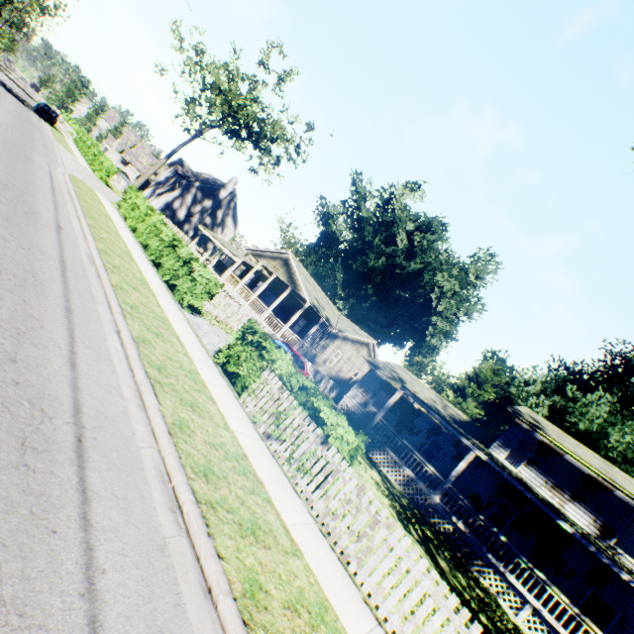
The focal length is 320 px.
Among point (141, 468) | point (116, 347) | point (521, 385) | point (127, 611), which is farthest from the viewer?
point (521, 385)

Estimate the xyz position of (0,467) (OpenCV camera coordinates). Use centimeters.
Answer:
(-279, 133, 280)

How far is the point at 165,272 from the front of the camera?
14188 millimetres

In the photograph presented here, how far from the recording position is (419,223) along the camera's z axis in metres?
54.6

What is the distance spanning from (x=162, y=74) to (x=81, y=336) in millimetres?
42811

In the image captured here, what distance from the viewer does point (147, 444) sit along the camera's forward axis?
14.9 feet

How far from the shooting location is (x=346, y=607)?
479cm

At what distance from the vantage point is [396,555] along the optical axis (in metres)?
5.57

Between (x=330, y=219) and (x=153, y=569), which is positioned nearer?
(x=153, y=569)

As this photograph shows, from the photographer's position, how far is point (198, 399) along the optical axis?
676 cm

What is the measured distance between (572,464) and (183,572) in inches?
898

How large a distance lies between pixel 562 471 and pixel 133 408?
75.4ft

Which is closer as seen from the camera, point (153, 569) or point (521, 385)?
point (153, 569)

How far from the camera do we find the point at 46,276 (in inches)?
247

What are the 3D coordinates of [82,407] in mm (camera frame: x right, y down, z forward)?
(-3072, 1188, 4156)

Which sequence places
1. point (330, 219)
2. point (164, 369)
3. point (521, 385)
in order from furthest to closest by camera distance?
point (330, 219), point (521, 385), point (164, 369)

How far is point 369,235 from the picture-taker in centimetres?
5719

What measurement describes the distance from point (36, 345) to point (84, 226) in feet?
29.3

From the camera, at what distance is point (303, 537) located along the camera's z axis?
18.0 feet

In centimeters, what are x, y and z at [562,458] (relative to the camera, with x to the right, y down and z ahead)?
(1443, 831, 1866)

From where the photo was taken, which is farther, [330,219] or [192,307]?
[330,219]

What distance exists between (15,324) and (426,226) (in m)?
59.2

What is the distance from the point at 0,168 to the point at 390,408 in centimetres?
2422
